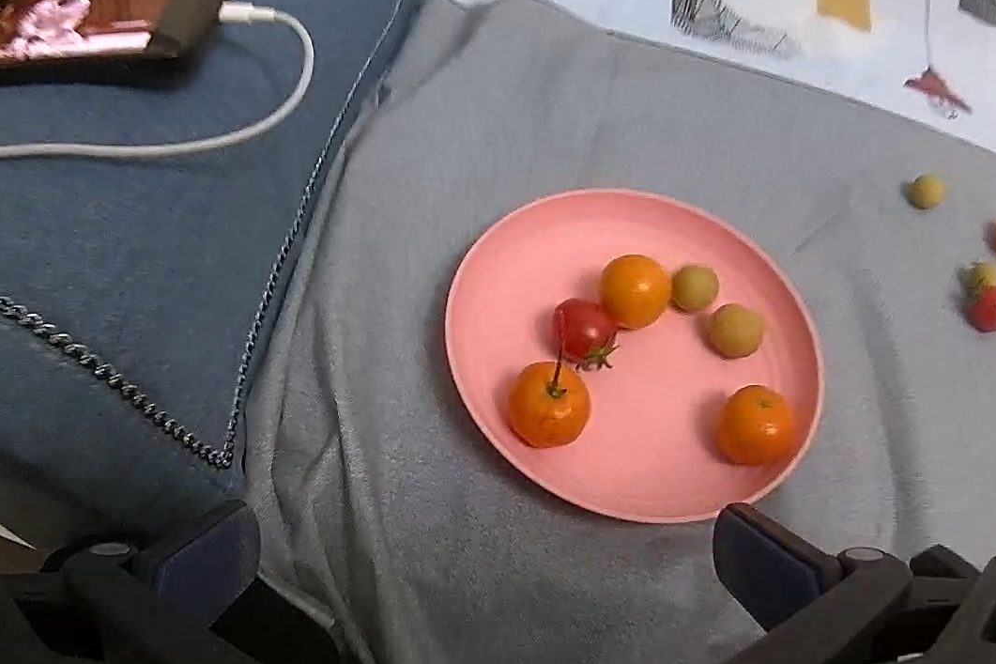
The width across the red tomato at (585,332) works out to thirty-two millimetres.
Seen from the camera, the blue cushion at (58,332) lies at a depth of one hundred ninety-three millimetres.
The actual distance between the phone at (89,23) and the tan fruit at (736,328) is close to three hundred forty-six millimetres.
